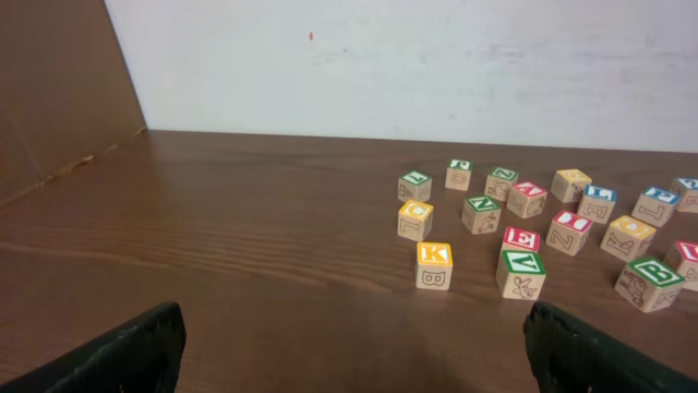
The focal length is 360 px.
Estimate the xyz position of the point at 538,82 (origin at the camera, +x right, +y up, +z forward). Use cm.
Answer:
(28.2, 17.3, 53.2)

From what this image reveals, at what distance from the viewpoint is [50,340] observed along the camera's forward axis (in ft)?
0.935

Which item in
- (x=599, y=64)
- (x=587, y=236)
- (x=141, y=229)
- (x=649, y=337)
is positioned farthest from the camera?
(x=599, y=64)

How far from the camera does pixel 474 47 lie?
1.720 feet

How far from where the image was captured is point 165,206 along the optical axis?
454mm

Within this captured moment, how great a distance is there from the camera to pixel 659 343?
0.879ft

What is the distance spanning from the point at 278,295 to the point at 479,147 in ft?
1.353

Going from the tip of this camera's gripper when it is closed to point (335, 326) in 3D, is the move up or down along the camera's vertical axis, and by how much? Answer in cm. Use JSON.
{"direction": "down", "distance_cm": 7.3}

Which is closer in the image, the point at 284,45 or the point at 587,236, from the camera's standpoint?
the point at 587,236

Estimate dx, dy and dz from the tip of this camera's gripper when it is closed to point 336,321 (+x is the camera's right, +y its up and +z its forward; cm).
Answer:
(-1.2, -7.0, 19.8)

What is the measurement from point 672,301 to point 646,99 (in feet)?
1.176

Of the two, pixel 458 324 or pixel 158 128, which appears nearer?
pixel 458 324

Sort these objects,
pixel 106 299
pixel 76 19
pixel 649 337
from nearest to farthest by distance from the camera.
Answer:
1. pixel 649 337
2. pixel 106 299
3. pixel 76 19

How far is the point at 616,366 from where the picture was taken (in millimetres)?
62

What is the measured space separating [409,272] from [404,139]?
32.9 cm

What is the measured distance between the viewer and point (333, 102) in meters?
0.607

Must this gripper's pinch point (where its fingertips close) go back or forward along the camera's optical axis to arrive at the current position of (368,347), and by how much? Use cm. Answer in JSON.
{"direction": "forward", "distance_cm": 17.7}

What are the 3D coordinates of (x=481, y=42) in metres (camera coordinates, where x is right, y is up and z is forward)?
(0.191, 0.228, 0.518)

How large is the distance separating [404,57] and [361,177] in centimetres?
20.5

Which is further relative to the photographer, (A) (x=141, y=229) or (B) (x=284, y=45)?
(B) (x=284, y=45)

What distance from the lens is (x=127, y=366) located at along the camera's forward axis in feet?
0.251

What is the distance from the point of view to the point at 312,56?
0.573 meters

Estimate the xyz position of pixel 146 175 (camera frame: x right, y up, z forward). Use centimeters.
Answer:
(-31.0, 3.3, 53.2)

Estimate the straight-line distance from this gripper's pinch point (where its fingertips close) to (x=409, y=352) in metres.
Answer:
0.197

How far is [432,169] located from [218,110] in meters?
0.406

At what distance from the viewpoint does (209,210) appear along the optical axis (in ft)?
1.454

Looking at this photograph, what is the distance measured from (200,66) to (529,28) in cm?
53.1
